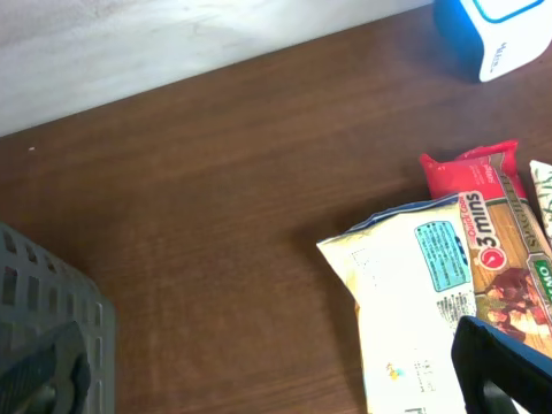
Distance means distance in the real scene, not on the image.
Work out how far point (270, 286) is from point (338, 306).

7.1 centimetres.

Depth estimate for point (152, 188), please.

45.5 centimetres.

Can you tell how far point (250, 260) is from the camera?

39.8 centimetres.

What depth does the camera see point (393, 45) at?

48.1 centimetres.

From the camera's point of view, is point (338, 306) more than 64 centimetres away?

Nope.

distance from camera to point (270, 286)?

38.3 centimetres.

